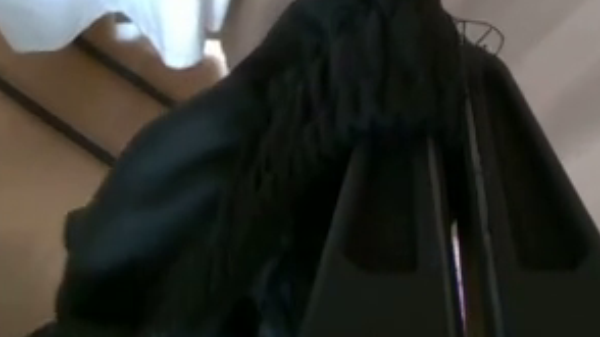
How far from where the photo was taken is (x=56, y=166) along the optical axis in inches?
51.95

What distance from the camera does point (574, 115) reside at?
970mm

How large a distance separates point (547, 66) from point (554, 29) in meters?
0.09

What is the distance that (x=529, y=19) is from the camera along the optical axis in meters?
0.87

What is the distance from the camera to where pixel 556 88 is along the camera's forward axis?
3.104 feet

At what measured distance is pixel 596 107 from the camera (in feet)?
3.02

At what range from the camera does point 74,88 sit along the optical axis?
137.8 centimetres

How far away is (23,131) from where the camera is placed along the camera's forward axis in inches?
52.28

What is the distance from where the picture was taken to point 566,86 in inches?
36.65

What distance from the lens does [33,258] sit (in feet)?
4.11

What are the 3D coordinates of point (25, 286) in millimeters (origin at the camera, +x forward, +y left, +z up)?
(1235, 459, -196)

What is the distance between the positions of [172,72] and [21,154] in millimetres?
325

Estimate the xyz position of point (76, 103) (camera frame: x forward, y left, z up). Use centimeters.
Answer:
(136.9, 43.0, 13.2)

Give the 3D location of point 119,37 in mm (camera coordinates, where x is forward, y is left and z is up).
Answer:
(1441, 373, 277)

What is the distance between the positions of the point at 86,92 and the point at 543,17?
914 millimetres

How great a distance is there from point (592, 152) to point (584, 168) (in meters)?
0.05
